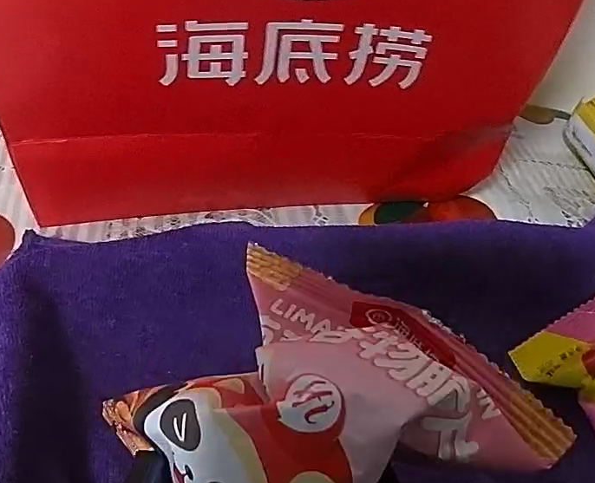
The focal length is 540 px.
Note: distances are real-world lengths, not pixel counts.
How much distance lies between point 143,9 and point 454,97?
4.88 inches

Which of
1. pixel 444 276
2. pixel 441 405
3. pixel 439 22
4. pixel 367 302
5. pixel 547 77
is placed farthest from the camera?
pixel 547 77

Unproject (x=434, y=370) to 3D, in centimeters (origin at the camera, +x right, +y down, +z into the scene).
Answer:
(2.5, 2.3, 9.2)

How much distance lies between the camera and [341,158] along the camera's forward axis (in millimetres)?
227

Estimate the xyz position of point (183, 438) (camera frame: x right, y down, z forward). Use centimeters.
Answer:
(-2.0, 3.5, 8.8)

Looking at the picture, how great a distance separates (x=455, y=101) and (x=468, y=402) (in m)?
0.150

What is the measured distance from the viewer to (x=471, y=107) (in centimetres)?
21.3

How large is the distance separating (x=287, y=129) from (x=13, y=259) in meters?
0.114

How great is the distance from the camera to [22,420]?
0.451ft

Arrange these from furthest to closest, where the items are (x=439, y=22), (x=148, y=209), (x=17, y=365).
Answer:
(x=148, y=209)
(x=439, y=22)
(x=17, y=365)

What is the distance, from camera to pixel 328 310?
0.366ft

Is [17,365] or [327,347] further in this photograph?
[17,365]

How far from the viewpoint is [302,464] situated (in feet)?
0.269

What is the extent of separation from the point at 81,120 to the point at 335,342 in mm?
143

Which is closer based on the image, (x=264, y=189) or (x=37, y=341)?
(x=37, y=341)

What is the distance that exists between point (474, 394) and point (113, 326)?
0.130m

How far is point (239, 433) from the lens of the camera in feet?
0.273

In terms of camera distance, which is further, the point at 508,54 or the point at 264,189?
the point at 264,189

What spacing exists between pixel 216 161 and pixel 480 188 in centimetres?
15.4

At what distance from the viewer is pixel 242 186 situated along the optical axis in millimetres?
231

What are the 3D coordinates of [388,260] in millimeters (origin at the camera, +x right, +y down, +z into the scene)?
(34, 7, 201)

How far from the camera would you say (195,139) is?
205 mm

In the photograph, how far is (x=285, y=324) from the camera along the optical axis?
4.29 inches
